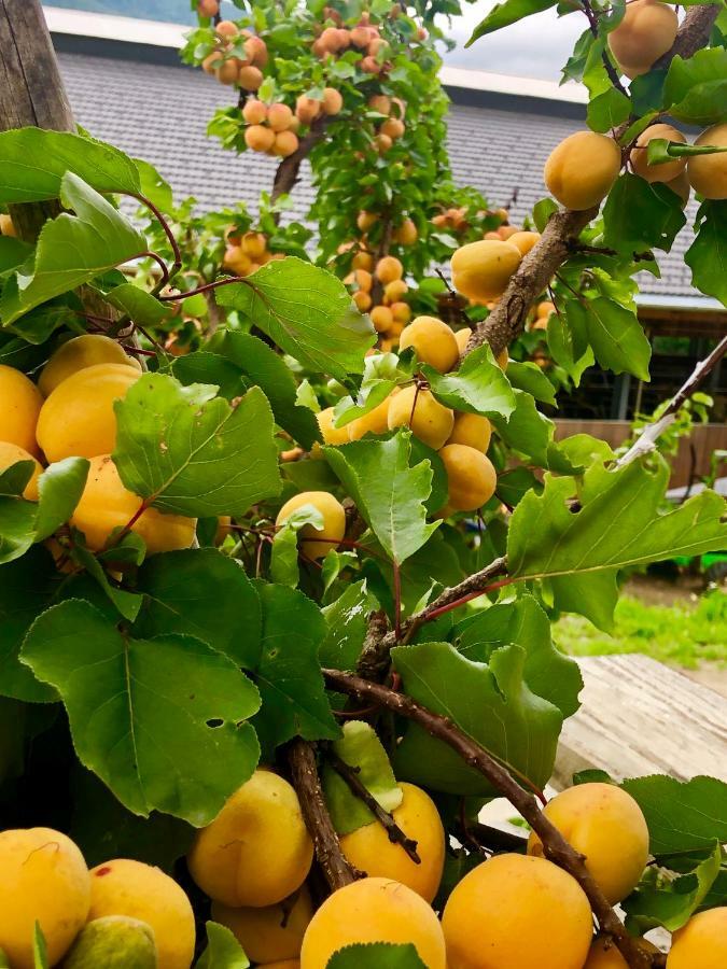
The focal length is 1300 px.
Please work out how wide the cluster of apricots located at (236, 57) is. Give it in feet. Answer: 0.4
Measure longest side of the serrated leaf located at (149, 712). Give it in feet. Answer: 0.3
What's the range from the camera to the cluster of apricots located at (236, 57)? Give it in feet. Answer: 7.1
